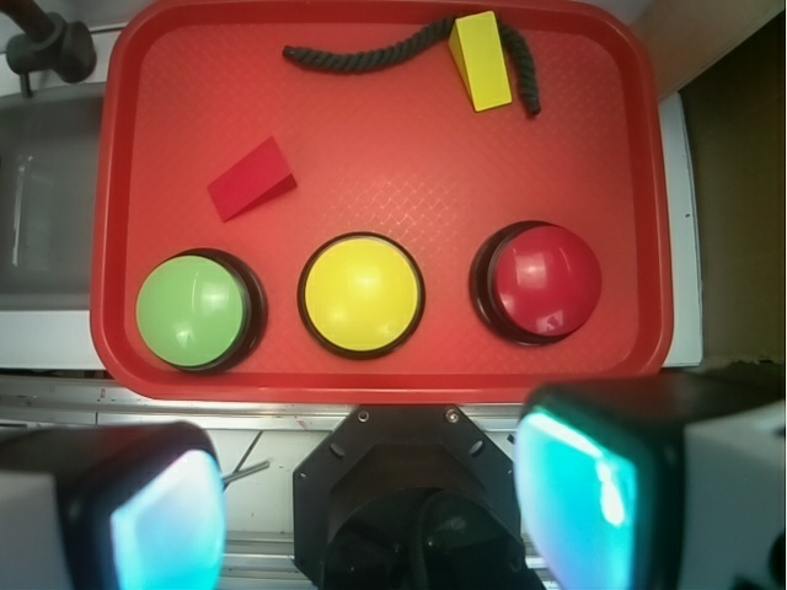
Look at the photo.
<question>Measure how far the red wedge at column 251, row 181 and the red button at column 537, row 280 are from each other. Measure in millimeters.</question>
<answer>approximately 205 mm</answer>
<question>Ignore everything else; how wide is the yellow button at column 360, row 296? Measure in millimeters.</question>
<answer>approximately 81 mm</answer>
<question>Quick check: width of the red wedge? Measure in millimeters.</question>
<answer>approximately 34 mm</answer>
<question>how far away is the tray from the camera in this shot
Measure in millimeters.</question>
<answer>approximately 291 mm</answer>
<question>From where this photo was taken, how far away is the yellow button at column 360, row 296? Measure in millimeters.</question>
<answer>approximately 256 mm</answer>
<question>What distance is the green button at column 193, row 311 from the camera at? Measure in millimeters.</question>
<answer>approximately 257 mm</answer>
